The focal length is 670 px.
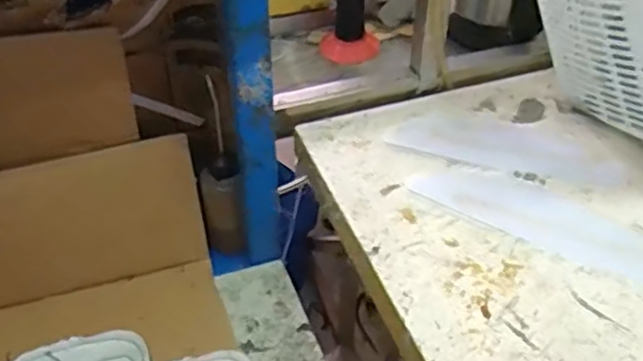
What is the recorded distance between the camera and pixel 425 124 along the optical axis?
687 millimetres

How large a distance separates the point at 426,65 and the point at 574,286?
0.284 metres

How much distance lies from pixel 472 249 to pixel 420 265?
4.8 centimetres

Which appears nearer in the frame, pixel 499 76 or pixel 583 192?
pixel 583 192

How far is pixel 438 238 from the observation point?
1.884ft

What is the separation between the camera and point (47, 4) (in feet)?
1.565

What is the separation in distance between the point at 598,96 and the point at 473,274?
23.8cm

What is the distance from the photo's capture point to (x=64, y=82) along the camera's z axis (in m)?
0.520

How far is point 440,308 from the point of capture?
520mm

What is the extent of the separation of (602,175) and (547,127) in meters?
0.084

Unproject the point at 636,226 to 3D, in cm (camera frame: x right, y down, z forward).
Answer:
(26.4, 3.9, 58.2)

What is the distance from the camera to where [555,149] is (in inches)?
25.95

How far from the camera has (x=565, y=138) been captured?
0.674 metres

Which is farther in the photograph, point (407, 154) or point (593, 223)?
point (407, 154)

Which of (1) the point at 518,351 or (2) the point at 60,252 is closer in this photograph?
(1) the point at 518,351

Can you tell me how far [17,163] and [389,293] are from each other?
331mm

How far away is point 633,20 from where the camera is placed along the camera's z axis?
0.551m

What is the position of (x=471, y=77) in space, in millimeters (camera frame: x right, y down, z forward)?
(162, -112, 739)

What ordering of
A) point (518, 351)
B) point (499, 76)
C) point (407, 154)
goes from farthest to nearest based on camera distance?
point (499, 76)
point (407, 154)
point (518, 351)

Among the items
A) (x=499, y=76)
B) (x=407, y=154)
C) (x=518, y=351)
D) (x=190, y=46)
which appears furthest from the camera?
(x=499, y=76)

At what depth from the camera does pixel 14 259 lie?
0.582 m

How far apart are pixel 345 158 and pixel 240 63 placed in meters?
0.185

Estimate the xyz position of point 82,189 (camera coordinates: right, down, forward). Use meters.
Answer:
(-0.212, 0.008, 0.585)
